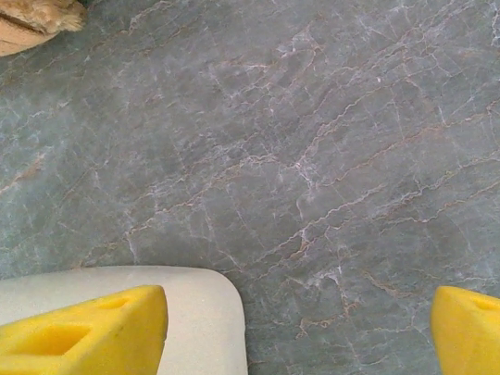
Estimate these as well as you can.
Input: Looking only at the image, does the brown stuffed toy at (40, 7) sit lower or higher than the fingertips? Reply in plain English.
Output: In the image, the brown stuffed toy at (40, 7) appears higher than the fingertips.
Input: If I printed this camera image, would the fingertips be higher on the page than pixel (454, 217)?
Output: No.
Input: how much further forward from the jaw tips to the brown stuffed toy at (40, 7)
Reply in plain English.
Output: The approach depth from the fingertips to the brown stuffed toy at (40, 7) is about 22.2 centimetres.
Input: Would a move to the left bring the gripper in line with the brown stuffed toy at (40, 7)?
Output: yes
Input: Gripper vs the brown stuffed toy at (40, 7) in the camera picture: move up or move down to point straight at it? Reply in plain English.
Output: In the wrist camera image, pointing straight at the brown stuffed toy at (40, 7) requires the gripper to move up.
